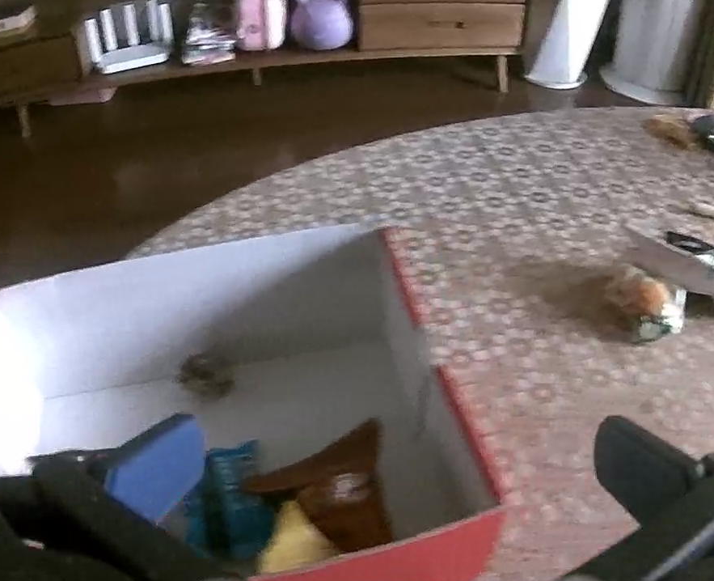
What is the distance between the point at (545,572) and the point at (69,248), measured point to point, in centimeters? My estimate is 131.8cm.
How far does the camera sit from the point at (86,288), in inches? I'd estimate 14.3in.
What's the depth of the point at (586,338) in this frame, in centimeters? The depth is 45.2cm.
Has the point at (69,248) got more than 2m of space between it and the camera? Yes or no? no
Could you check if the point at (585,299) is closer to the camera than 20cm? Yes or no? no
